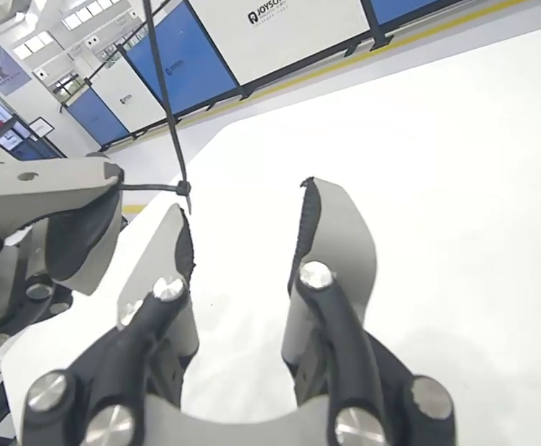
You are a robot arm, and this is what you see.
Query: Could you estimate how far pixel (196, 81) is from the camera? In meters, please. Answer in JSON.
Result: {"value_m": 3.23}
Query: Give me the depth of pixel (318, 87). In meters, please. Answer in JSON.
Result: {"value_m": 2.20}
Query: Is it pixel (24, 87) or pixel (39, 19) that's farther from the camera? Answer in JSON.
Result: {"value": "pixel (39, 19)"}
